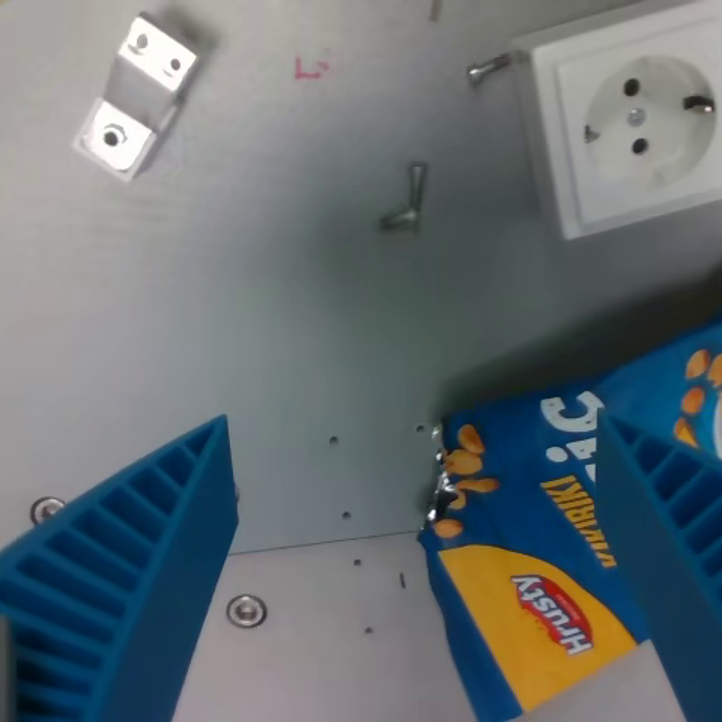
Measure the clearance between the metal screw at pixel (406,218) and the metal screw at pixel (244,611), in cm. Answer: about 17.4cm
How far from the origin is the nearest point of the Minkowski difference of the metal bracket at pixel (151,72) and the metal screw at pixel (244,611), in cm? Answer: about 18.7cm
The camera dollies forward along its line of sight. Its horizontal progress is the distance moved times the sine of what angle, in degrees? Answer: about 22 deg
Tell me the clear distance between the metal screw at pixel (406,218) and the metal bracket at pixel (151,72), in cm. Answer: about 7.9cm
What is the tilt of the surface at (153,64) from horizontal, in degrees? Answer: about 8 deg
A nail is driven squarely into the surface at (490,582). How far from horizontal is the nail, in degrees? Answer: about 86 deg
